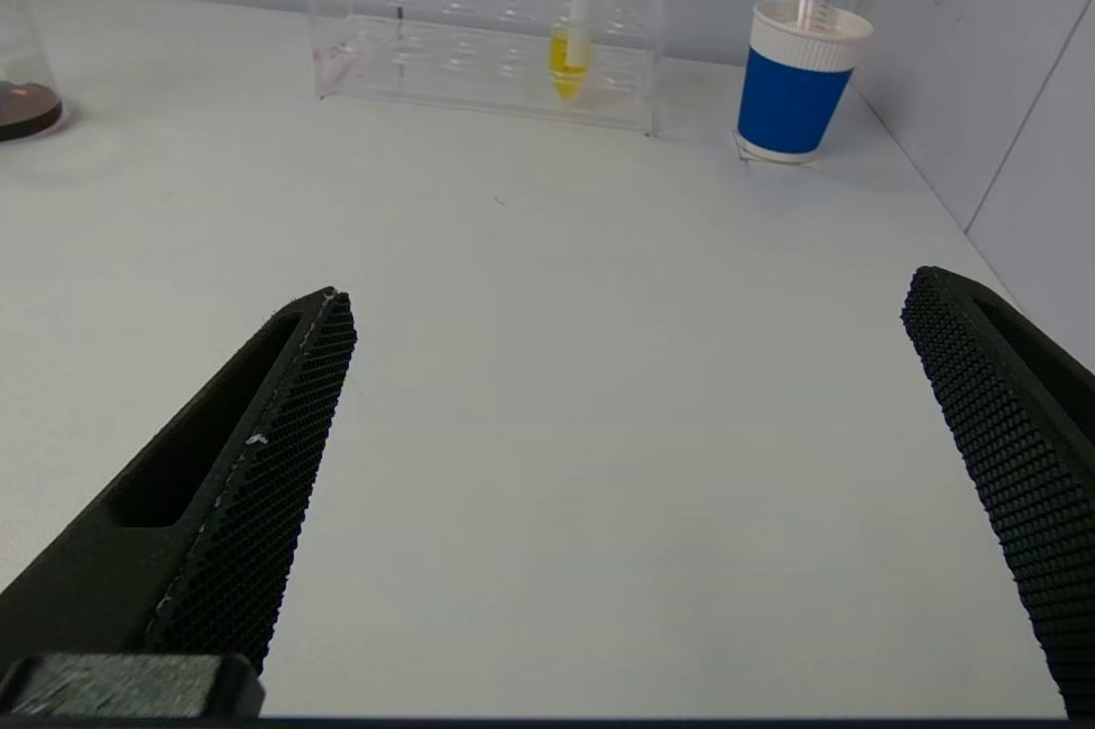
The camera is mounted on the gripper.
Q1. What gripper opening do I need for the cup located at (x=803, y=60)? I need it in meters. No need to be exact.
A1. 0.06 m.

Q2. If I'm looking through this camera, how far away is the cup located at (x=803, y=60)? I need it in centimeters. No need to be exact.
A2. 46 cm.

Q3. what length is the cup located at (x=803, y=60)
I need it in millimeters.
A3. 90 mm.

